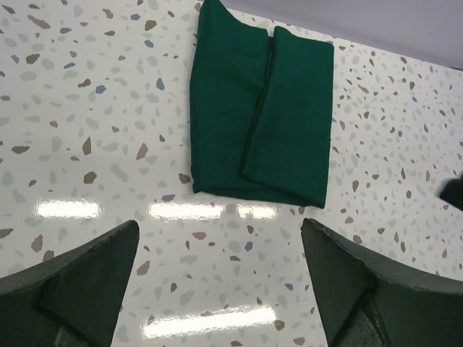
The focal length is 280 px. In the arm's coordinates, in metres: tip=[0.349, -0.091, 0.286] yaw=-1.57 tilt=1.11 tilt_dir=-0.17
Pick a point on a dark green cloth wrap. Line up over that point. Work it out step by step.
Dark green cloth wrap: pixel (260, 116)
Spot straight below the gripper: (164, 236)
Offset right in the picture ≈ 0.137 m
Offset up in the picture ≈ 0.189 m
Picture right, in the arm's axes = (cos(yaw), sin(yaw)) = (cos(-1.57), sin(-1.57)) = (0.001, -1.000)
Picture up, in the arm's axes = (-sin(yaw), cos(yaw)) = (1.000, 0.001)
Move = offset right * picture right + offset up * picture up = 0.137 * (0.001, -1.000) + 0.189 * (1.000, 0.001) = (0.189, -0.137) m
Goal = tip + move = (0.349, -0.091) + (0.189, -0.137) = (0.538, -0.228) m
Distance to move = sqrt(0.189^2 + (-0.137)^2) = 0.233 m
Lined up before moving (within 0.02 m)? 0.233 >= 0.02, so no
